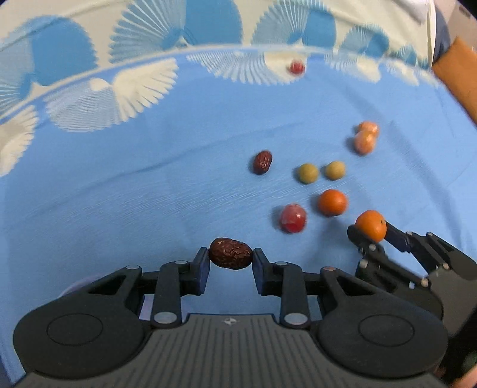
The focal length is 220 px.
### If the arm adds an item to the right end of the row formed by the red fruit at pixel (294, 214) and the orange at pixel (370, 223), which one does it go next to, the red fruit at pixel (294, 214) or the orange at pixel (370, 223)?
the orange

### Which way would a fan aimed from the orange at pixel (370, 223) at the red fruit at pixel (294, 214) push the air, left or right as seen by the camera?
left

